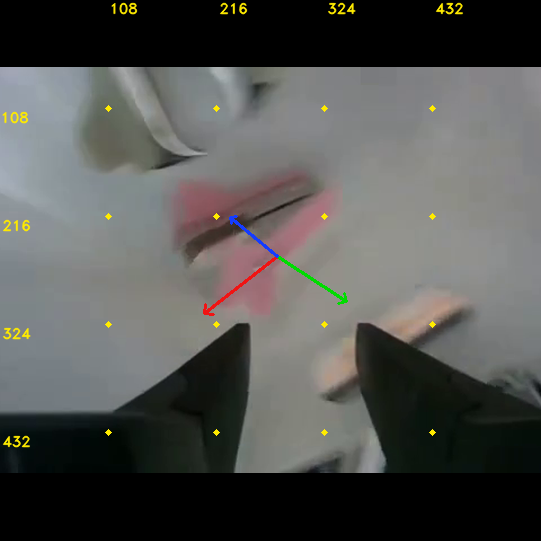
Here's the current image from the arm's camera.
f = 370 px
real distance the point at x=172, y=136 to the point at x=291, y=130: 0.039 m.
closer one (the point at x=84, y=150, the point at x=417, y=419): The point at x=417, y=419.
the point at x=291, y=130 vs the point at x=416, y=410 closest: The point at x=416, y=410.
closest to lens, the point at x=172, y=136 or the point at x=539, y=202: The point at x=172, y=136.
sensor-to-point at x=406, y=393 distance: 0.074 m.
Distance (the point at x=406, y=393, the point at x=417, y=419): 0.006 m.
